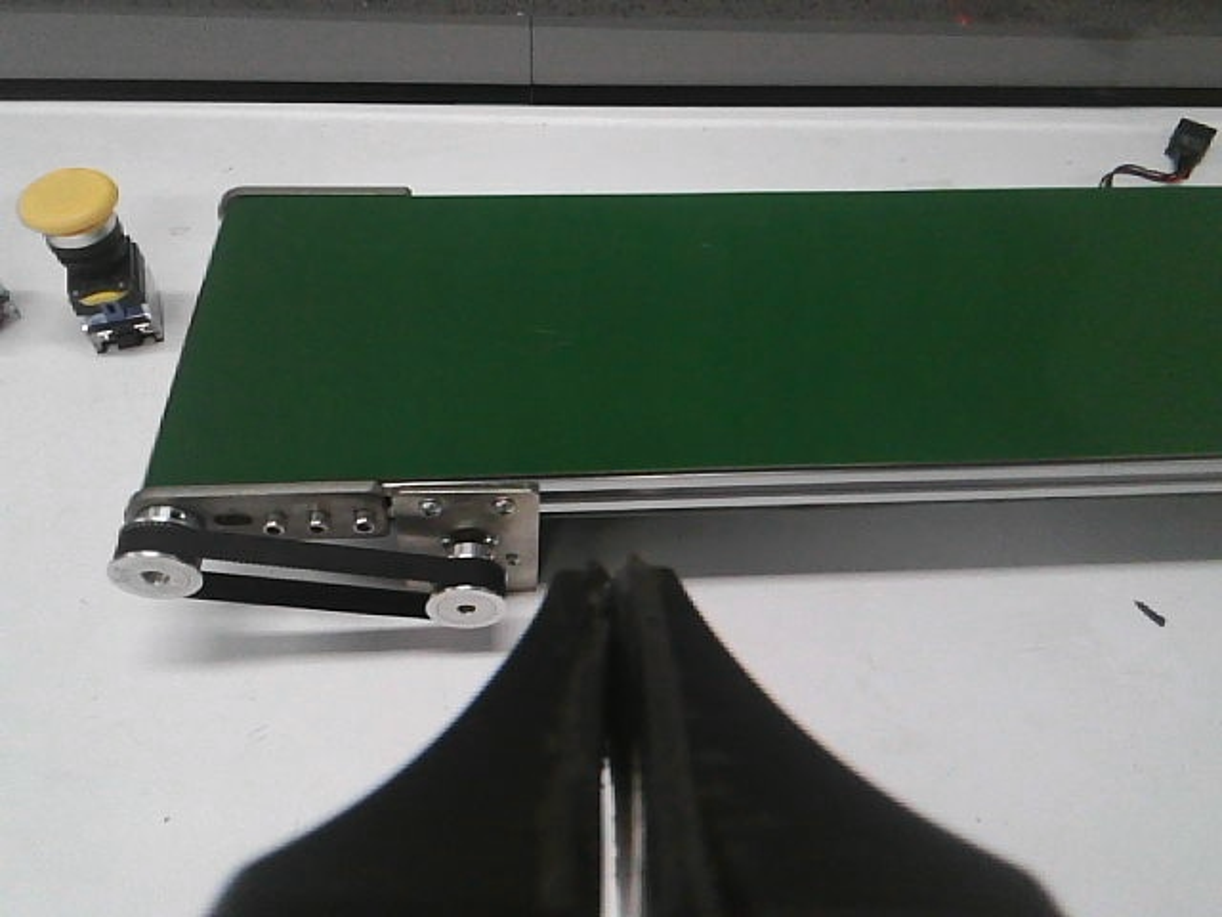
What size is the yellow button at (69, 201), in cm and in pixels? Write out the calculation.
Physical span ≈ 3.8 cm
Edge pixels: (20, 201), (117, 201)
Apparent span = 117 − 20 = 97 px
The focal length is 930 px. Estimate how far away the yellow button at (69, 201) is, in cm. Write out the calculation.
Distance = focal length × physical span ÷ apparent span = 930 × 3.8 ÷ 97 = 36.4 cm
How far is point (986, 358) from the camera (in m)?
0.36
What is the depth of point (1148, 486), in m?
0.34
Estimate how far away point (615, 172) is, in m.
0.54
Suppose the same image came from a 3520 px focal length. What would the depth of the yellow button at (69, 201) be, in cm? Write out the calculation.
Distance = focal length × physical span ÷ apparent span = 3520 × 3.8 ÷ 97 = 137.9 cm
